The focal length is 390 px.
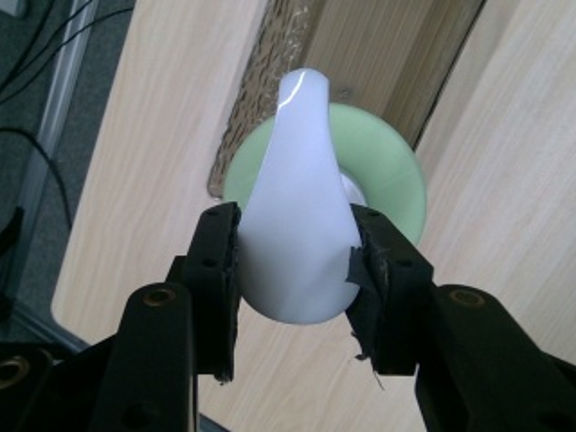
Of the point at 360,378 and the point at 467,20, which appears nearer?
the point at 467,20

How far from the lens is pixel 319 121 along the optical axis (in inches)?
3.69

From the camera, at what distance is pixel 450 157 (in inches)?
14.88

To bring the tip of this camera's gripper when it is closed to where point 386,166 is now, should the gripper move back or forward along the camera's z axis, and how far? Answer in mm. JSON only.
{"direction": "forward", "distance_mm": 44}

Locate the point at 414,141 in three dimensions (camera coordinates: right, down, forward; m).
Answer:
(0.118, -0.070, 0.379)

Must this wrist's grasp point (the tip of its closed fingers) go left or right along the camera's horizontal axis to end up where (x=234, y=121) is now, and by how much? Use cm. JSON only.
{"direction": "left", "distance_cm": 4.8}

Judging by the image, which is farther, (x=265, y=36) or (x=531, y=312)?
(x=531, y=312)

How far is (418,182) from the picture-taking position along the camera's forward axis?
161 mm

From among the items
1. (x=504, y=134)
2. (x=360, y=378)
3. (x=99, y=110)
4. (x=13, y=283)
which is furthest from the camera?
(x=13, y=283)

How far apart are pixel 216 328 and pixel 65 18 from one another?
1353 mm

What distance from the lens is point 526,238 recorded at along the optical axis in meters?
0.378

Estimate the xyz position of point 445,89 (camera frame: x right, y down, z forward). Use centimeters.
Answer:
(14.3, -11.6, 36.8)

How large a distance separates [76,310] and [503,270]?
51.2 cm

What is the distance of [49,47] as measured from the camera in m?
1.133

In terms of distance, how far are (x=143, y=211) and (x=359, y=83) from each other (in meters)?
0.282

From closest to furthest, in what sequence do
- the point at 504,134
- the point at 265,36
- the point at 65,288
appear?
1. the point at 265,36
2. the point at 504,134
3. the point at 65,288

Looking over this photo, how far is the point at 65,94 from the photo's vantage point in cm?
114.9

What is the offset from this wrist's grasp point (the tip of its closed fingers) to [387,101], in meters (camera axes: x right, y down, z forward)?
(0.094, -0.116, 0.266)

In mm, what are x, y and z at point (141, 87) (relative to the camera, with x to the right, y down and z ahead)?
(-167, -146, 431)

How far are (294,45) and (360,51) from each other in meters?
0.065

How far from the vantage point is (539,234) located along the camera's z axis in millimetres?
375

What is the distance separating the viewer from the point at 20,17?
1.122 meters

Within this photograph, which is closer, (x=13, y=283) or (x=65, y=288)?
(x=65, y=288)

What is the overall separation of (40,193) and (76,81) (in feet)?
1.270

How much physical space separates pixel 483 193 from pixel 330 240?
33.4 centimetres

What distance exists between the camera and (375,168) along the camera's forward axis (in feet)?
0.519

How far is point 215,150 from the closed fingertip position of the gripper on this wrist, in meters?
0.331
